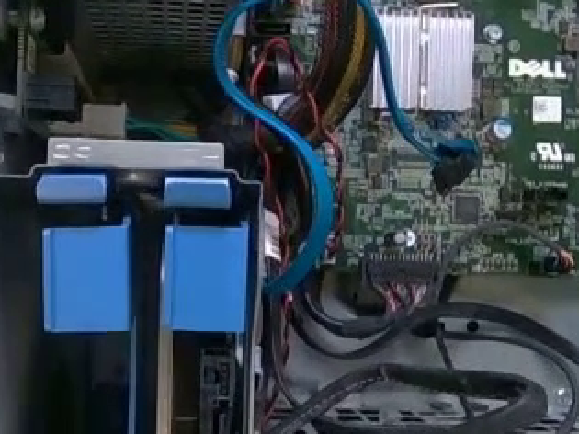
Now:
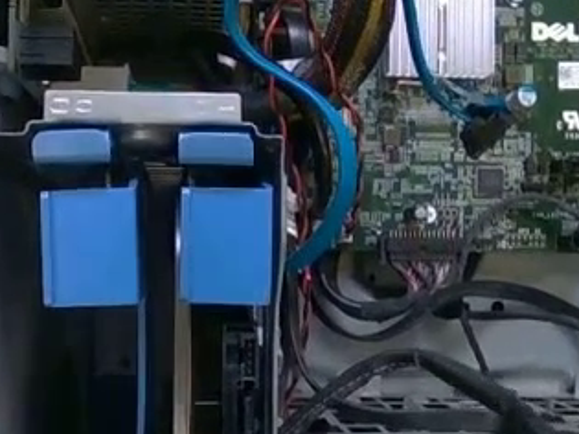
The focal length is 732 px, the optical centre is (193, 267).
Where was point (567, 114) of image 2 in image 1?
[540, 146]
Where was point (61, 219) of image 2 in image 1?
[61, 254]
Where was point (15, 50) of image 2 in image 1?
[22, 97]
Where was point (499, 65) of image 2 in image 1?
[476, 99]
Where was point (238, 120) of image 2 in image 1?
[220, 167]
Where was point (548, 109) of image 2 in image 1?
[523, 141]
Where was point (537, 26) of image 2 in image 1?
[514, 63]
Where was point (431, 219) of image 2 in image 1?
[410, 243]
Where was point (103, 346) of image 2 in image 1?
[100, 358]
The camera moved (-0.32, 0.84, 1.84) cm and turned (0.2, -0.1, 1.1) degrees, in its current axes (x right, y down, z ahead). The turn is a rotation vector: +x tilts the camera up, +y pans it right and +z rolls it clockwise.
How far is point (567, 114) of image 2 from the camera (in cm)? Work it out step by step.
Match in image 1: (540, 146)
Lens distortion: small
Without the rotation = (540, 146) rotated by (-0.2, 0.1, -1.1) degrees = (539, 142)
Shift in x = 539 - 567 = -28 px
Pixels from centre = 539 - 193 = 346 px
Depth = (focal length * move right - pixels from centre * move ahead) / shift = (732 * (-0.32) - 346 * 1.84) / (-28) = (-234.24 - 636.64) / (-28) = -870.88 / (-28) = 31.1 cm
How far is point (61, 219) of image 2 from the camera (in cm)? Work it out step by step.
Match in image 1: (61, 254)
Lens distortion: small
Without the rotation = (61, 254) rotated by (-0.2, 0.1, -1.1) degrees = (62, 259)
Shift in y = 259 - 219 = 40 px
Pixels from centre = 259 - 267 = -8 px
Depth = (focal length * move down - pixels from centre * move ahead) / shift = (732 * 0.84 - (-8) * 1.84) / 40 = (614.88 - (-14.72)) / 40 = 629.6 / 40 = 15.7 cm
